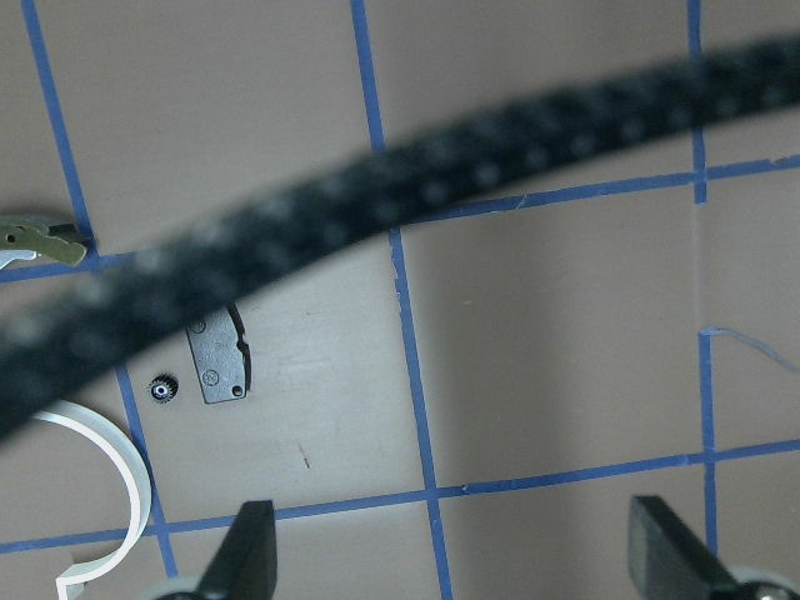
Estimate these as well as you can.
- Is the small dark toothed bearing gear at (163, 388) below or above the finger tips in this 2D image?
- In the 2D image, the small dark toothed bearing gear at (163, 388) is above the finger tips.
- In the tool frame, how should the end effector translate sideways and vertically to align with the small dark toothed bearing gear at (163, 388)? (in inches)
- The in-plane displacement from the gripper axis to the small dark toothed bearing gear at (163, 388) amounts to 8.4in to the left and 1.9in down.
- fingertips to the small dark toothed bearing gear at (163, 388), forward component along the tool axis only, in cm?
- Along the gripper's pointing direction, the small dark toothed bearing gear at (163, 388) lies ahead of the fingertips by 31.4cm.
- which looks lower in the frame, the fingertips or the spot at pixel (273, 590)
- In the frame, the spot at pixel (273, 590) appears lower than the fingertips.
